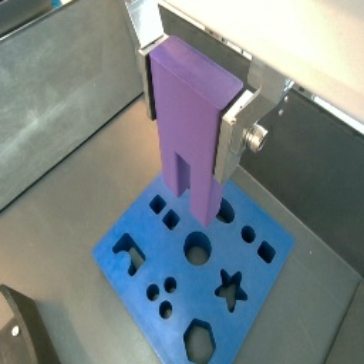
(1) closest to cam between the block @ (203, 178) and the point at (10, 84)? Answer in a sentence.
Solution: Out of the block @ (203, 178) and the point at (10, 84), closest to the camera is the block @ (203, 178).
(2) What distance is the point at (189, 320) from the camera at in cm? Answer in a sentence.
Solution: The picture puts the point at (189, 320) at a depth of 30.0 cm.
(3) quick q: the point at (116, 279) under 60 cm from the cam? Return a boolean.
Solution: True
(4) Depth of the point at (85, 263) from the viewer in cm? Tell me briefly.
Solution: The depth of the point at (85, 263) is 39.1 cm.
